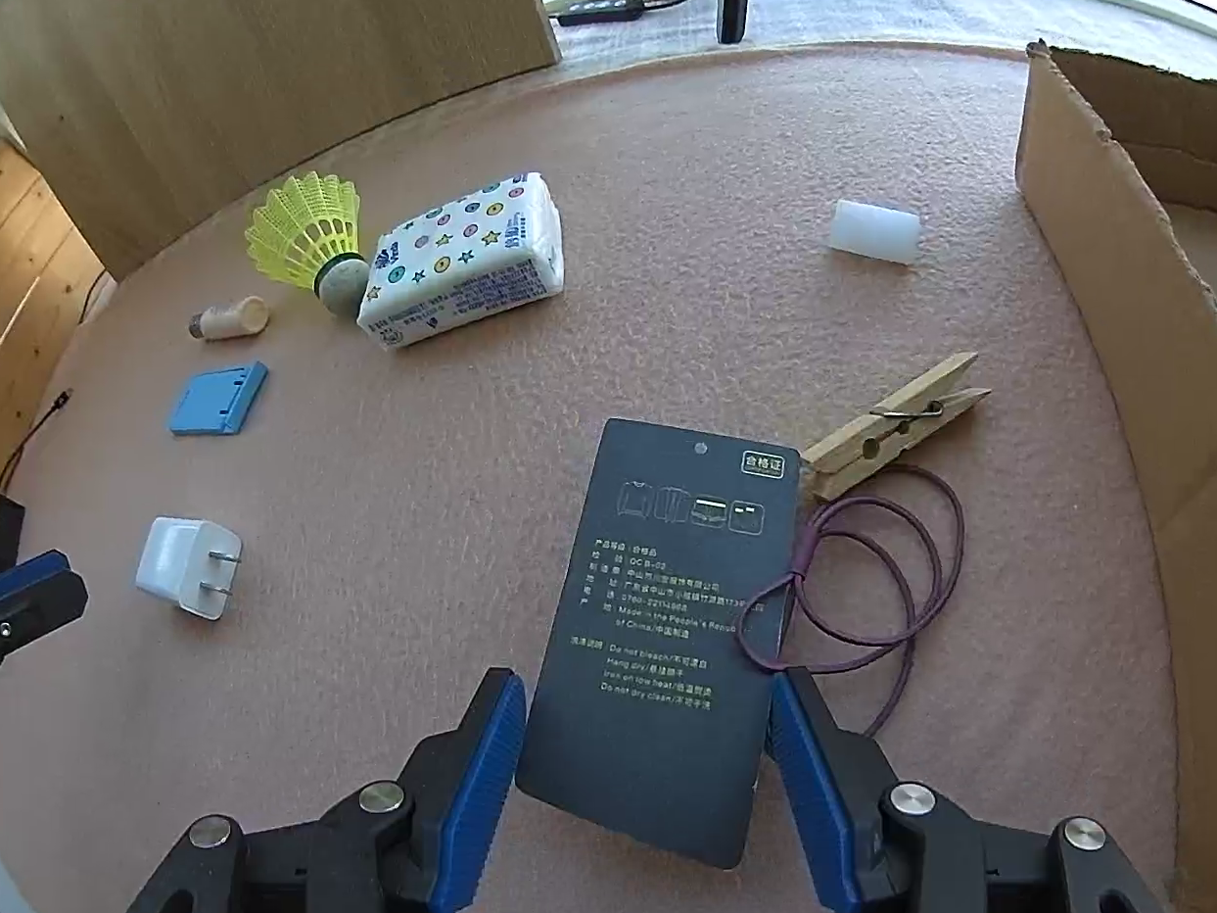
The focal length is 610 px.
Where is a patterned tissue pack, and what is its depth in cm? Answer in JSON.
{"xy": [467, 263], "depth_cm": 18.6}
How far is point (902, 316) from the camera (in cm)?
16.6
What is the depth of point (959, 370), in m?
0.148
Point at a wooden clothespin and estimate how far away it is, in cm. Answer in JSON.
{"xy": [901, 426], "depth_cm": 14.4}
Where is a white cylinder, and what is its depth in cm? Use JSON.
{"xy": [876, 232], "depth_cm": 16.9}
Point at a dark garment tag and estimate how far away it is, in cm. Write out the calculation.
Pixel: (671, 620)
Endpoints: (554, 616), (745, 656)
Size in pixels = sqrt((745 - 554)^2 + (656 - 616)^2) = 195 px
Actual size ≈ 3.9 cm
Distance from the camera = focal length * actual size / size in pixels = 610 * 3.9 / 195 = 12.2 cm
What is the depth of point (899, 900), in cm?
6.0
